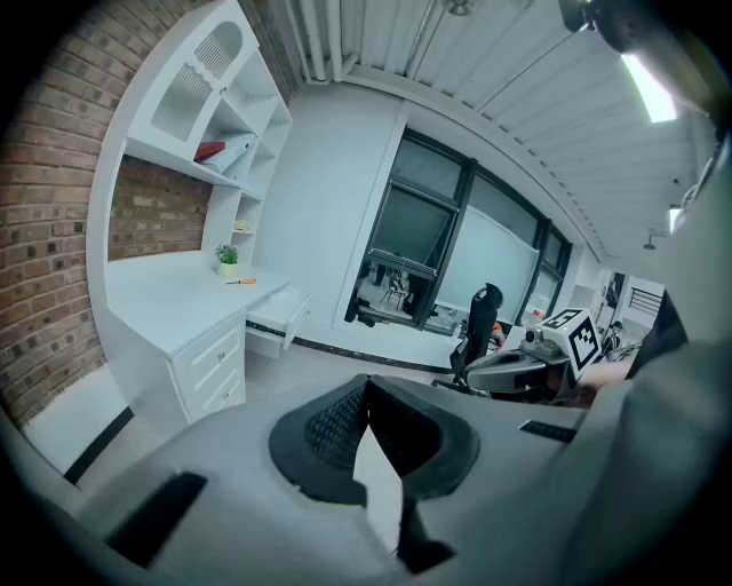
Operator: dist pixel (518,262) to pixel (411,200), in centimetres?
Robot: About 195 centimetres, straight-line.
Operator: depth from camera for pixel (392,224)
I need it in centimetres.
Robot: Maybe 186 centimetres.
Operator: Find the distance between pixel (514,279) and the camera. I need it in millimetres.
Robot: I'd say 2192 millimetres.
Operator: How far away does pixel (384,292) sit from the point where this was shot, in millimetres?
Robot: Pixel (384,292) sits about 2060 millimetres away.
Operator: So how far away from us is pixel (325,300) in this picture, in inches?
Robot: Looks like 63 inches.
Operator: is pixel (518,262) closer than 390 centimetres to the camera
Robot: Yep.
